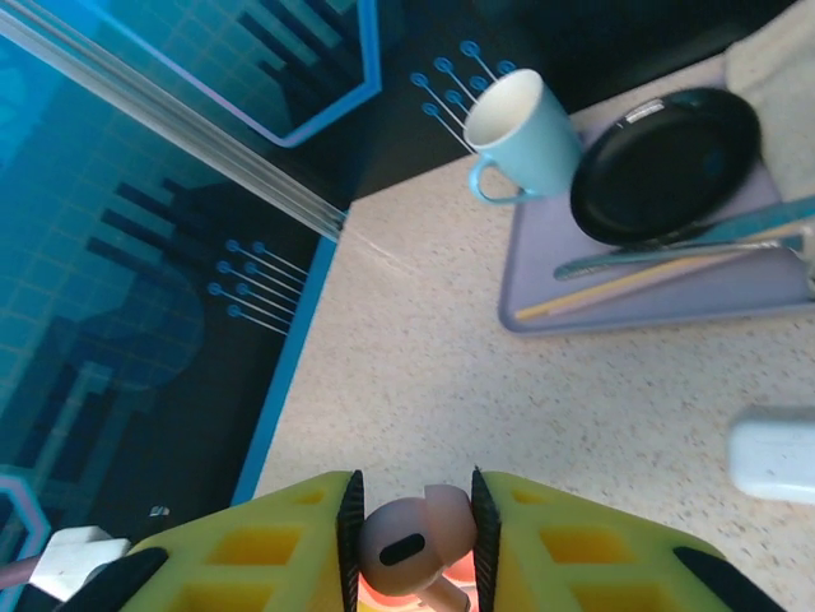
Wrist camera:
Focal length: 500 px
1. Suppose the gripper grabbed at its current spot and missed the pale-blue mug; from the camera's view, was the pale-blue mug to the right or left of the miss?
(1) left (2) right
2
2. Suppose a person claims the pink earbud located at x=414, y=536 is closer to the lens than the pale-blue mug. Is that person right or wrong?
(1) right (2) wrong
1
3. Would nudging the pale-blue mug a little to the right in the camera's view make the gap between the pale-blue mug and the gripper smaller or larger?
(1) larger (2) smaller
1
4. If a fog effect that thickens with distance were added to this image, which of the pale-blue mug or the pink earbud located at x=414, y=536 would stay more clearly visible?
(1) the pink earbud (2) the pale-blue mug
1
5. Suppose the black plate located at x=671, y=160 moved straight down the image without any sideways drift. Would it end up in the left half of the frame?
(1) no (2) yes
1
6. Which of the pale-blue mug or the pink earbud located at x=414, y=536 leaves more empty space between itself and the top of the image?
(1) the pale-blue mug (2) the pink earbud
2
